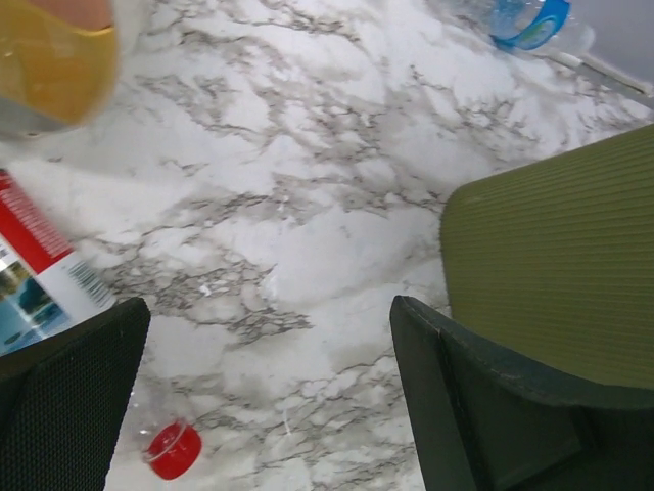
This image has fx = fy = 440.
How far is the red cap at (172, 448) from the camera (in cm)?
25.4
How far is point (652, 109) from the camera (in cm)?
64.0
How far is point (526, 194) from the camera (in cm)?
34.5
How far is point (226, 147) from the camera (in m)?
0.329
